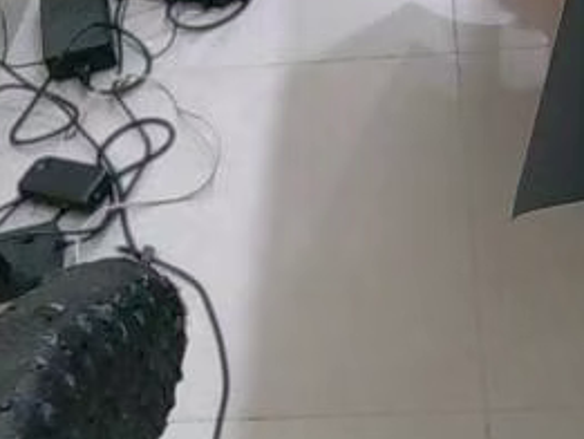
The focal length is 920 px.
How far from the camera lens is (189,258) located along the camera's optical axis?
1082mm

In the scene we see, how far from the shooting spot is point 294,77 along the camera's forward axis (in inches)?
48.34

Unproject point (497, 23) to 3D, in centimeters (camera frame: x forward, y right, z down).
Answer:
(123.0, 28.6, -27.2)

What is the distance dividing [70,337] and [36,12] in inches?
54.51

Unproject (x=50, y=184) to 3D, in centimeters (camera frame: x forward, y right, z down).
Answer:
(115.6, -29.4, -4.3)

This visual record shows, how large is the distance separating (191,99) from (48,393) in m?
1.176

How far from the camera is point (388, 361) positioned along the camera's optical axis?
95.5cm

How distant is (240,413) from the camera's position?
952mm

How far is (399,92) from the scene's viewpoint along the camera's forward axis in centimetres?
118.2

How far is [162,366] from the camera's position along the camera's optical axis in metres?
0.097

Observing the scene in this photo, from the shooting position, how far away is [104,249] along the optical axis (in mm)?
1110

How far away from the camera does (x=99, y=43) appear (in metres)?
1.265

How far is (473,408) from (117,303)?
2.820 feet

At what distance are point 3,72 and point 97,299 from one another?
51.09 inches

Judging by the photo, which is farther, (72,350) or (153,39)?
(153,39)

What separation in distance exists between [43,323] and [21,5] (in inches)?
54.88

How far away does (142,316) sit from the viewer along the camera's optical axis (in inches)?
3.60

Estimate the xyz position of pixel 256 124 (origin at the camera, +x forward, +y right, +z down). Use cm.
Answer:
(118.9, -4.4, -12.3)

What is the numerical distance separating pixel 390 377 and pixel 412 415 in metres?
0.049
